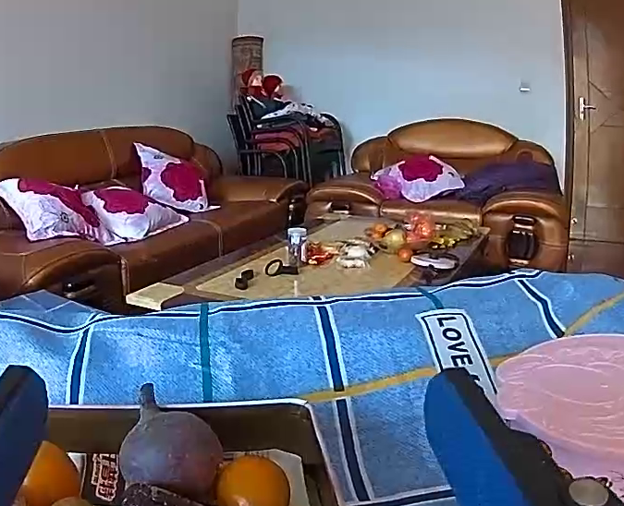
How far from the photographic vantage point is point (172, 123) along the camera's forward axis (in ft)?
12.146

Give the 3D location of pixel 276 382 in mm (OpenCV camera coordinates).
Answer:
(-20, 77, 331)

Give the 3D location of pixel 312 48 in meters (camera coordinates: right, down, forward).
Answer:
(0.033, -1.579, 4.212)

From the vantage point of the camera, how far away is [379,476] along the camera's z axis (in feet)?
0.939

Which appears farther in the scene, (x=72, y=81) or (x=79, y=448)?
(x=72, y=81)

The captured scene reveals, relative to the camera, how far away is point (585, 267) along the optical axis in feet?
10.662

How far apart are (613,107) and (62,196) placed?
11.757ft

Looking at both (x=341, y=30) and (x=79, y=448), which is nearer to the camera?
(x=79, y=448)

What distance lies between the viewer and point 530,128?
3.784 m

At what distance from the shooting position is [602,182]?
3.709m

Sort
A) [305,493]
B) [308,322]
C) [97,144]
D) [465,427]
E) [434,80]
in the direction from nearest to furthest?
[465,427]
[305,493]
[308,322]
[97,144]
[434,80]

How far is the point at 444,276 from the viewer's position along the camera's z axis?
67.40 inches

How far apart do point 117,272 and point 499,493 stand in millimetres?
2147

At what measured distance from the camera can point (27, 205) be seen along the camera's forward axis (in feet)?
6.855

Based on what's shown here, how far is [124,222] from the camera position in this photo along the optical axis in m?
2.377

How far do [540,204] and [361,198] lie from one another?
3.393 feet

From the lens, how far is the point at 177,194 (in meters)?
2.935

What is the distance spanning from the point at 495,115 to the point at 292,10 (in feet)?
5.819

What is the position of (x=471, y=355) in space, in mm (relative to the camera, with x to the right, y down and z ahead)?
(100, 64, 342)

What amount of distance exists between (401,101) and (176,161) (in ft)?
5.956

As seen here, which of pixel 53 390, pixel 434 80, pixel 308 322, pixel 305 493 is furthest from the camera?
pixel 434 80

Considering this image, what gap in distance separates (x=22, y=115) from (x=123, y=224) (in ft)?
3.069

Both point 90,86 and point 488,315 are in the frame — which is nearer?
point 488,315
